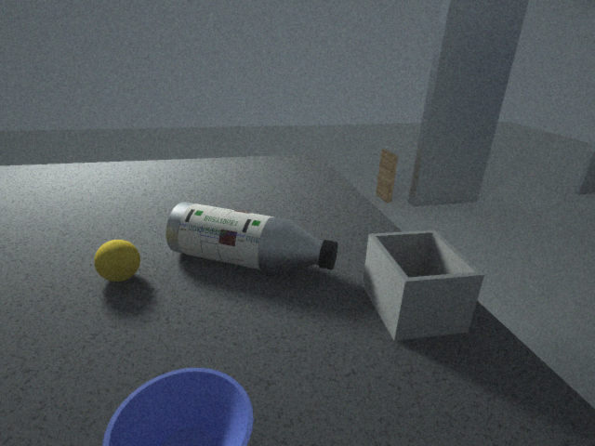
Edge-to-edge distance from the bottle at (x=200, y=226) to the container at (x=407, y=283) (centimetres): 3.2 cm
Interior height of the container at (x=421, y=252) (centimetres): 5.6 cm
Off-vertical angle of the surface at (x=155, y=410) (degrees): 39°
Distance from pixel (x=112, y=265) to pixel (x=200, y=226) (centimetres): 9.3 cm
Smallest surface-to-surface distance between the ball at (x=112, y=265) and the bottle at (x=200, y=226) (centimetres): 3.2 cm
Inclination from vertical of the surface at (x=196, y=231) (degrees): 27°
